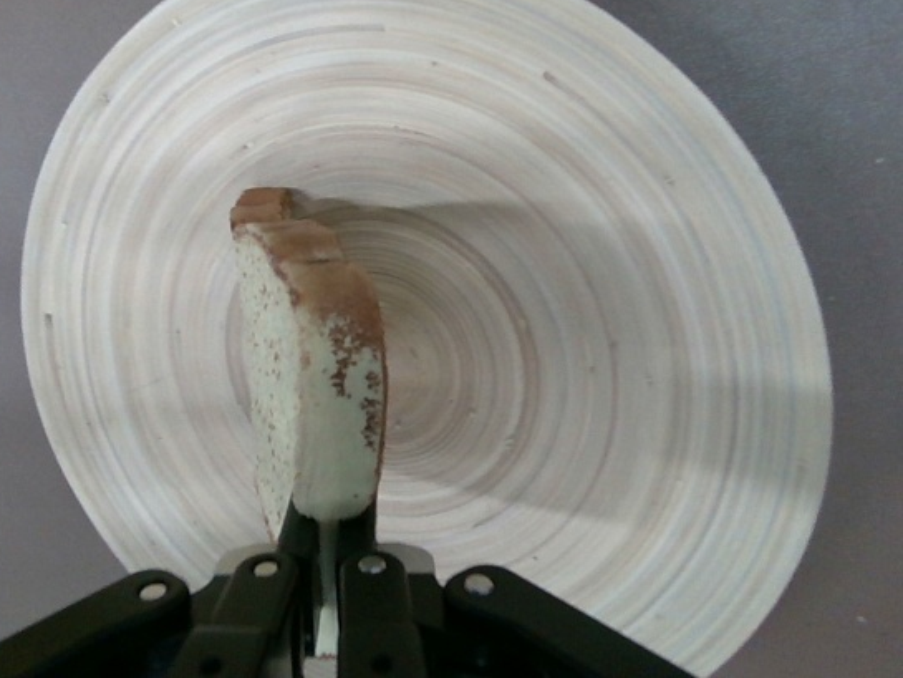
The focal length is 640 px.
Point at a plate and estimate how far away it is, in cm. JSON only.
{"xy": [569, 234], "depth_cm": 20.8}
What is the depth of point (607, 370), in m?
0.215
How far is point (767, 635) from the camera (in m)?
0.239
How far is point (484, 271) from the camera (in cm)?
23.1
